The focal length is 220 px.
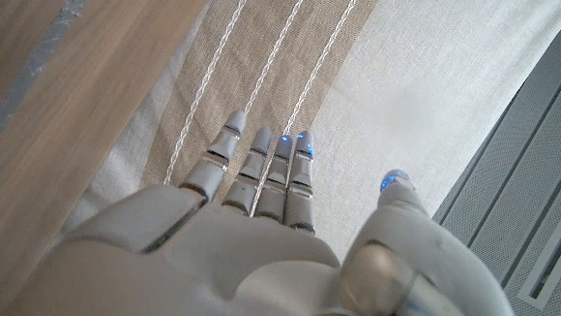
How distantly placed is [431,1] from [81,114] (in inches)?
30.32

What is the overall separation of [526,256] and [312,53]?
61.32 inches

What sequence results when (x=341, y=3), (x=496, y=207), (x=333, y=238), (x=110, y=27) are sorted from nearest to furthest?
(x=110, y=27)
(x=341, y=3)
(x=333, y=238)
(x=496, y=207)

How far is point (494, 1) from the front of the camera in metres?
0.586

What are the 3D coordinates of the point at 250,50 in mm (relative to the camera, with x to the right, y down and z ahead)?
(-67, -220, 493)

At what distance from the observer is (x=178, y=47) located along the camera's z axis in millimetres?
466

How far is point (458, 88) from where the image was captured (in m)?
0.596

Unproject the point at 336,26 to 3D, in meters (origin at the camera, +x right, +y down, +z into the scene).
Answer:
(0.132, -0.285, 0.518)

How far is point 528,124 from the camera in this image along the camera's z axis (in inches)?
45.24

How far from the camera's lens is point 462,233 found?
43.01 inches

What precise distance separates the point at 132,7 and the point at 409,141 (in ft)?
2.089

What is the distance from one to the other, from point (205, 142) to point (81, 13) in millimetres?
286

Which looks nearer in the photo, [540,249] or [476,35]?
[476,35]

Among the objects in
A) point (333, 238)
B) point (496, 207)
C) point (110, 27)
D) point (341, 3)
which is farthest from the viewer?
point (496, 207)

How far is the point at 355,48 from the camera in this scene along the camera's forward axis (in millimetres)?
533

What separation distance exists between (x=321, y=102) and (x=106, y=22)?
40.6 cm

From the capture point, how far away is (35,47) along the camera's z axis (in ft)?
0.678

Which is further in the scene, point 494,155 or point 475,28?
point 494,155

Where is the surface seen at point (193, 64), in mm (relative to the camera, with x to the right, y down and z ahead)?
(-184, -184, 476)

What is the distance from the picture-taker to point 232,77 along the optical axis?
19.43 inches

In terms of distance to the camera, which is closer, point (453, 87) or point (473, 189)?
point (453, 87)

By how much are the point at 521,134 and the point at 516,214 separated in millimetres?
407

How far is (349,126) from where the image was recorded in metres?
0.554
